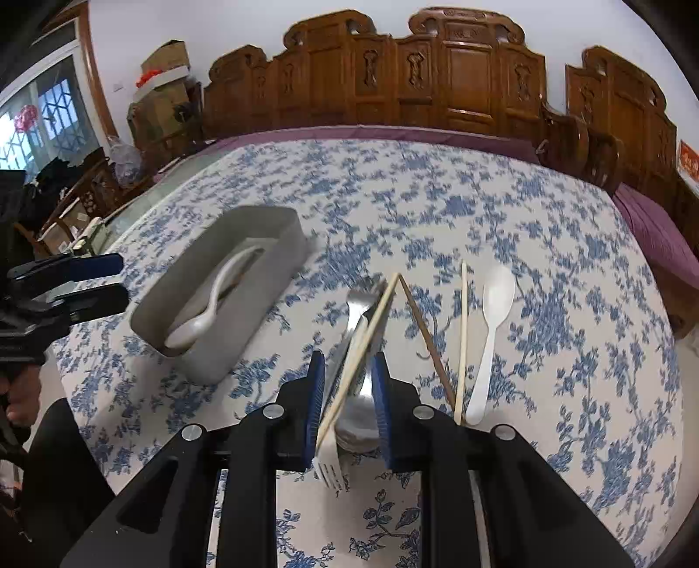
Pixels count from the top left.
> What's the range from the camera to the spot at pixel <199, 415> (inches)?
I'd estimate 7.8 in.
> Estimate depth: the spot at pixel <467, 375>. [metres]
The spot at pixel <467, 375> sits about 0.195 m away.
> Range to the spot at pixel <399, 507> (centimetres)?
13.8 cm, roughly.
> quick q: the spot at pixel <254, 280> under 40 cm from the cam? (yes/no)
Yes.
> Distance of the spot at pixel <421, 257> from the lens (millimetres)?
Close to 291 mm.
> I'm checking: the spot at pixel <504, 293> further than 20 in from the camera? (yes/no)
No.
